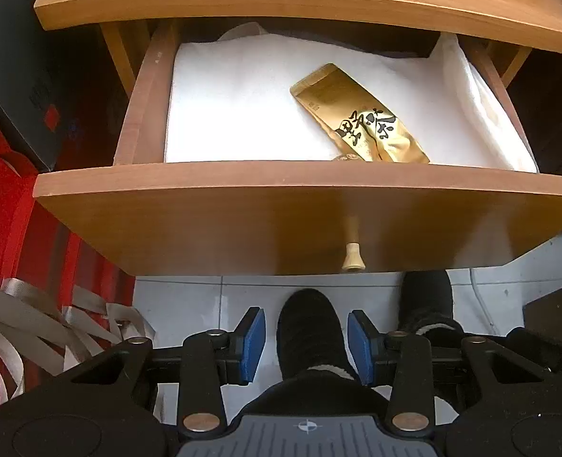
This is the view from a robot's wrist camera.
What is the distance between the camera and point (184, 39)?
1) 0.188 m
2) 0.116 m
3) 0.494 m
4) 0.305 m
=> 4)
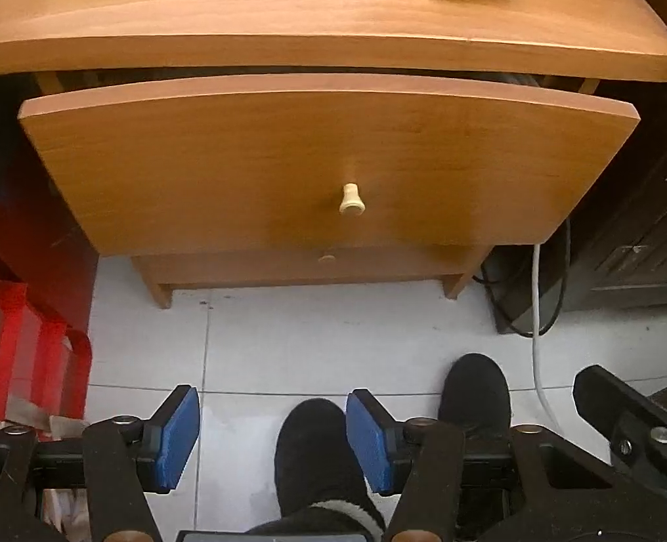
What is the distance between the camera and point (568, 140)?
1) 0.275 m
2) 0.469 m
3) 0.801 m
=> 1)
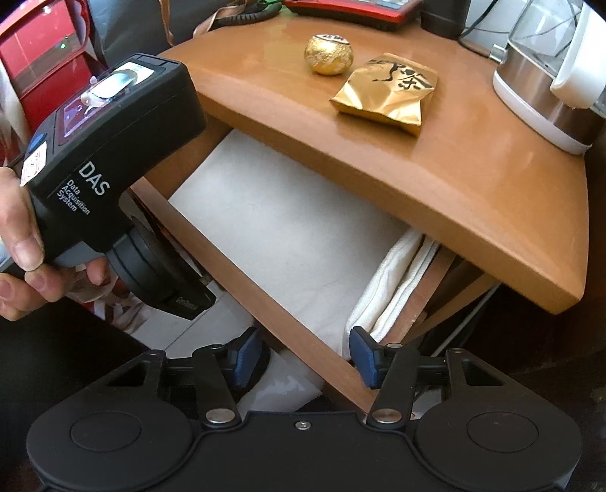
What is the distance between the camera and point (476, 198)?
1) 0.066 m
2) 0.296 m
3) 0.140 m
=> 3)
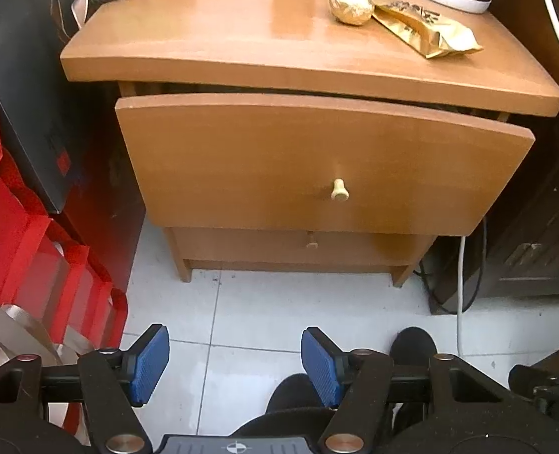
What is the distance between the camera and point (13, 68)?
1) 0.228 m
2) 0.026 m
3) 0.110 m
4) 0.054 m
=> 1)
